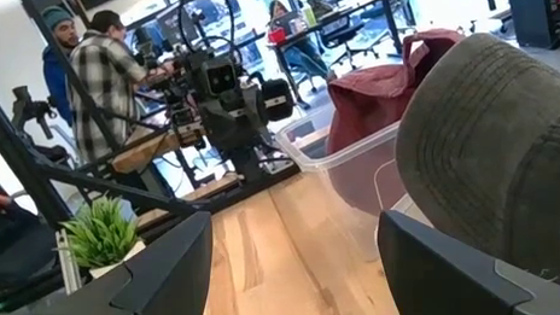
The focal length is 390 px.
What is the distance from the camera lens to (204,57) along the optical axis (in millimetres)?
635

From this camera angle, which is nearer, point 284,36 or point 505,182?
point 505,182

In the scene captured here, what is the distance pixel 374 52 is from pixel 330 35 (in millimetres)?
544

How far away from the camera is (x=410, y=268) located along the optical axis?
0.318 feet

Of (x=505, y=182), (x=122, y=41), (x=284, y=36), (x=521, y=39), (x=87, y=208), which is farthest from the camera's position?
(x=284, y=36)

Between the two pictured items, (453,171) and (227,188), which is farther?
(227,188)

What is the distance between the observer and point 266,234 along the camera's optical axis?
61.8cm

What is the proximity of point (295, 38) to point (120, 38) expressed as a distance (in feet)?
8.24

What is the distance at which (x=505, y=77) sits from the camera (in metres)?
0.24

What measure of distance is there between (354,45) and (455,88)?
446.0 centimetres

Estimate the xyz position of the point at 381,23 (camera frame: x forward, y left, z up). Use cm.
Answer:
(455.2, -116.5, 153.4)

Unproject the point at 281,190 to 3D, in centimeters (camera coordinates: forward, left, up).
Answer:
(74.4, -0.3, -6.2)

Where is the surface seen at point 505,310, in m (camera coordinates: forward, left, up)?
(0.067, -0.038, -0.026)

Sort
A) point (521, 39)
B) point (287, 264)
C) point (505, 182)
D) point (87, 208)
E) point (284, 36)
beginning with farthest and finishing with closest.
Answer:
point (284, 36) > point (521, 39) > point (87, 208) > point (287, 264) > point (505, 182)

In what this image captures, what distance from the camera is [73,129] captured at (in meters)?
2.09

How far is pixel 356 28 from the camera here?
4.50 metres

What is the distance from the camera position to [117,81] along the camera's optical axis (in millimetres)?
2074

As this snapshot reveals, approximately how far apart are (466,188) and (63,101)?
244.2 cm

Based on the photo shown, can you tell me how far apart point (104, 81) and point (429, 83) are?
209.0cm

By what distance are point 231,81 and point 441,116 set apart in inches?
16.13

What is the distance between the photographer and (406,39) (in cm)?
47.7

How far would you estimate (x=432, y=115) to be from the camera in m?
0.25

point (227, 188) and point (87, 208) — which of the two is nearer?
point (87, 208)
